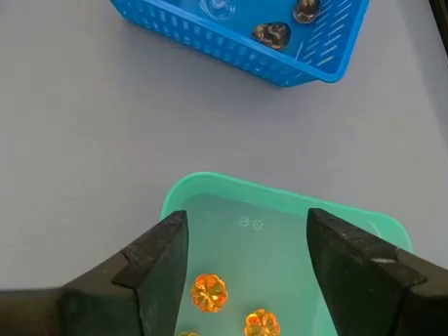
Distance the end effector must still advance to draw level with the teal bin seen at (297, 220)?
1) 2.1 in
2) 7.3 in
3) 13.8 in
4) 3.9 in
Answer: 4
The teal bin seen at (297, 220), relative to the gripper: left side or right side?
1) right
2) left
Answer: 1
